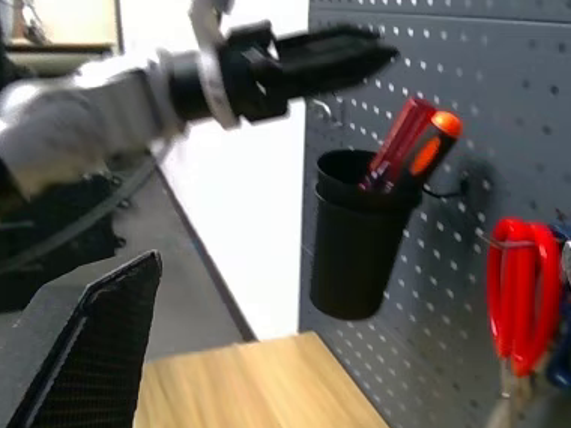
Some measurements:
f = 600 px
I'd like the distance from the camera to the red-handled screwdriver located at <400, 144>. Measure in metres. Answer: 0.382 metres
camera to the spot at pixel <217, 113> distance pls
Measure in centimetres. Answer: 38.1 centimetres
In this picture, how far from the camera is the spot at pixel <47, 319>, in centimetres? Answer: 7.3 centimetres
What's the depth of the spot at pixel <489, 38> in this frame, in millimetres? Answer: 391 millimetres
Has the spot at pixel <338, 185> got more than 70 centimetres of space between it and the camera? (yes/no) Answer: no
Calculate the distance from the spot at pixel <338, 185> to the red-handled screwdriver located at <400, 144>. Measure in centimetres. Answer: 4.8 centimetres
